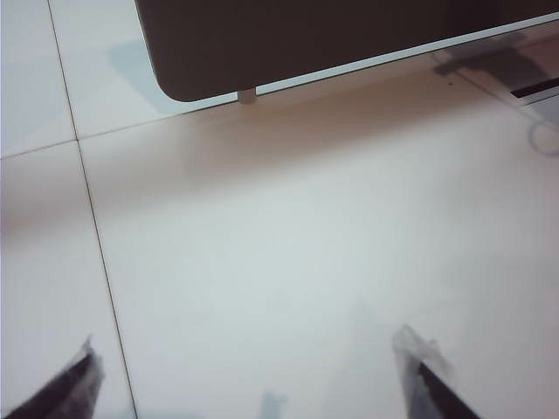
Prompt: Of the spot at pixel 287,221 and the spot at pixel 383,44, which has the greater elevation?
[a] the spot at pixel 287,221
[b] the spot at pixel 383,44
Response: [b] the spot at pixel 383,44

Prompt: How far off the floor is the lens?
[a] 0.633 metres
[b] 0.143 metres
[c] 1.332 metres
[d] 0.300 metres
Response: [d] 0.300 metres

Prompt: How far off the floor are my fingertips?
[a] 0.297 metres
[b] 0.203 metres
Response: [b] 0.203 metres

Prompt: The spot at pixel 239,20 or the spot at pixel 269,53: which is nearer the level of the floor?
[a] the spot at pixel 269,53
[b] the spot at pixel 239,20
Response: [a] the spot at pixel 269,53

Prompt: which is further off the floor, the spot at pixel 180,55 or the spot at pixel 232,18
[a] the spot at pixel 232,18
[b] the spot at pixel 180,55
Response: [a] the spot at pixel 232,18

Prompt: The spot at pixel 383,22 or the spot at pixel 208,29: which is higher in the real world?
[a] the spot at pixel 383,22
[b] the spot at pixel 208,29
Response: [b] the spot at pixel 208,29

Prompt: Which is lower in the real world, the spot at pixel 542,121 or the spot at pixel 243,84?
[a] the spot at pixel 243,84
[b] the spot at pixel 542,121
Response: [b] the spot at pixel 542,121

